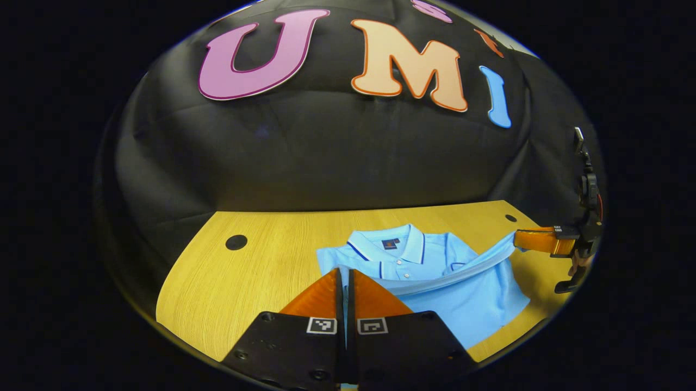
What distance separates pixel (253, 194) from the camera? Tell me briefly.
38.9 centimetres or so.

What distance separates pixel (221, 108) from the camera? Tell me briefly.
25.9 centimetres or so.

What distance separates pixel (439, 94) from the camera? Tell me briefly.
31.1 centimetres or so.

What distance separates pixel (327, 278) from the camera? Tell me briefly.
11.8 centimetres or so.

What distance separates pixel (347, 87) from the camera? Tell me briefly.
29.0 centimetres or so.

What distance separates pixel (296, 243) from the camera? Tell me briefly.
32.8 centimetres or so.

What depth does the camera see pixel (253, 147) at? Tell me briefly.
It's 32.7 centimetres away.

